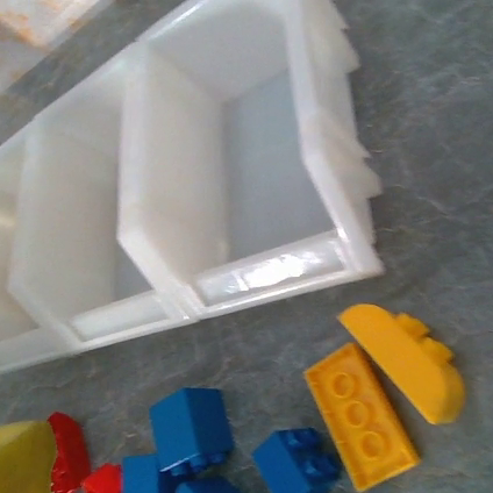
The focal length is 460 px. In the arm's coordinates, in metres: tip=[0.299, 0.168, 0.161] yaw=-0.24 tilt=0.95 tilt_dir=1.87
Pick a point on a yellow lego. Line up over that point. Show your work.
Yellow lego: at (370, 438)
Spot straight below the gripper: (470, 432)
Offset right in the image ≈ -0.045 m
Offset up in the image ≈ -0.003 m
Image right, in the arm's axes = (cos(yaw), sin(yaw)) = (cos(-0.24), sin(-0.24)) = (0.971, -0.238)
Image up, in the arm's axes = (-sin(yaw), cos(yaw)) = (0.238, 0.971)
Move = offset right × image right + offset up × image up = -0.045 × (0.971, -0.238) + (-0.003) × (0.238, 0.971) = (-0.044, 0.008) m
New position = tip + move = (0.299, 0.168) + (-0.044, 0.008) = (0.255, 0.176) m
Distance to move = √((-0.044)² + 0.008²) = 0.045 m
Lined up to begin with (within 0.02 m)? 0.045 ≥ 0.02, so no
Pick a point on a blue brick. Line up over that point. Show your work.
Blue brick: at (300, 473)
Spot straight below the gripper: (470, 432)
Offset right in the image ≈ -0.070 m
Offset up in the image ≈ -0.018 m
Image right, in the arm's axes = (cos(yaw), sin(yaw)) = (cos(-0.24), sin(-0.24)) = (0.971, -0.238)
Image up, in the arm's axes = (-sin(yaw), cos(yaw)) = (0.238, 0.971)
Move = offset right × image right + offset up × image up = -0.070 × (0.971, -0.238) + (-0.018) × (0.238, 0.971) = (-0.072, -0.001) m
New position = tip + move = (0.299, 0.168) + (-0.072, -0.001) = (0.227, 0.167) m
Distance to move = √((-0.072)² + (-0.001)²) = 0.072 m
Lined up to begin with (within 0.02 m)? 0.072 ≥ 0.02, so no
